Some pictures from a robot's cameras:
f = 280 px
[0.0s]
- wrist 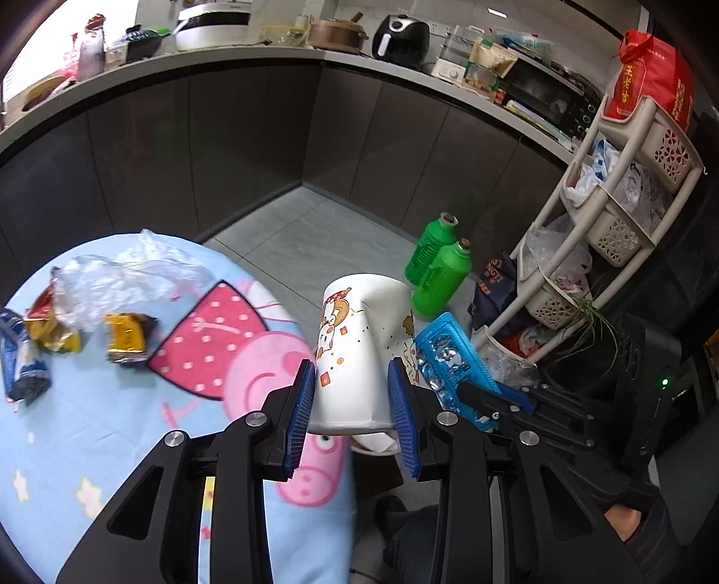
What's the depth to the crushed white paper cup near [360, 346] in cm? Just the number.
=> 11.8
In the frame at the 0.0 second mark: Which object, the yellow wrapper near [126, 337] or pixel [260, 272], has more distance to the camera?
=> pixel [260, 272]
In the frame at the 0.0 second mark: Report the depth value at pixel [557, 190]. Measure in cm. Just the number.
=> 65.2
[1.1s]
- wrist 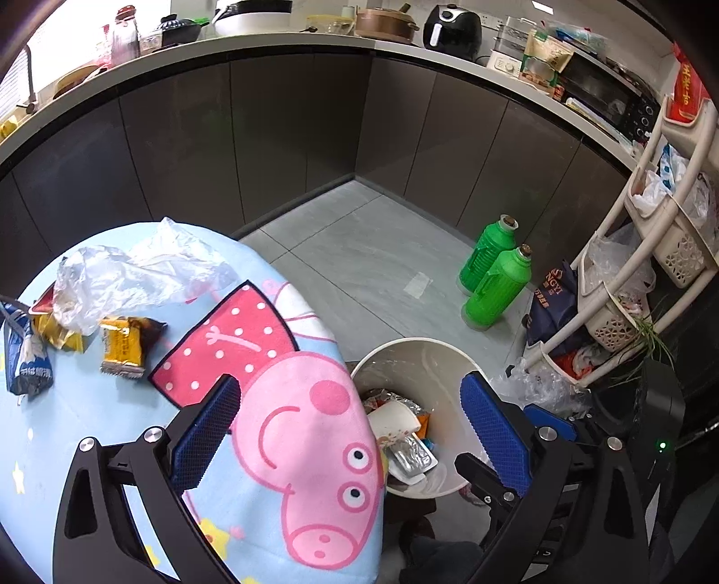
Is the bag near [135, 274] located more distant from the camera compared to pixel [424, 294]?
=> no
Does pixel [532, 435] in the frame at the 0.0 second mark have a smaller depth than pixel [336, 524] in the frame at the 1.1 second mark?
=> yes
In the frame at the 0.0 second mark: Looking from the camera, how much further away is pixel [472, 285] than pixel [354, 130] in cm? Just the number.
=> 17.4
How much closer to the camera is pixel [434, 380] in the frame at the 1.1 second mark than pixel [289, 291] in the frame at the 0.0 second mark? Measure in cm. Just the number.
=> 61.4
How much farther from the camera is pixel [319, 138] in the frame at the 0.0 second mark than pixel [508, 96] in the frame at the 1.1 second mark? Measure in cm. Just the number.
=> 54.7
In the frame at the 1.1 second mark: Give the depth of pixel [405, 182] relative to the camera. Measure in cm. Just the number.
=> 123.1
